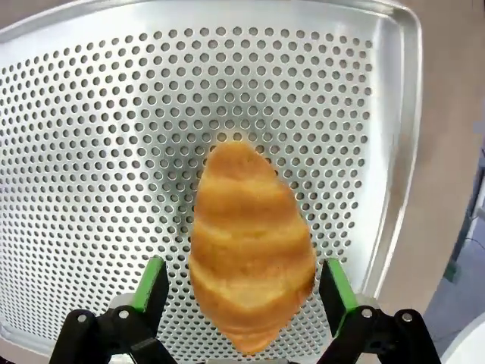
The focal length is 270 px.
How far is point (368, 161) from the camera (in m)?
0.152
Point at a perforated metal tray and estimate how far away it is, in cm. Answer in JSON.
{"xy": [122, 91], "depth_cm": 13.1}
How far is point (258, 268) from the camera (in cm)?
12.0
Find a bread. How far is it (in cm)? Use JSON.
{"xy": [251, 261], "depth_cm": 11.9}
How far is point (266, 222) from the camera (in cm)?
12.1
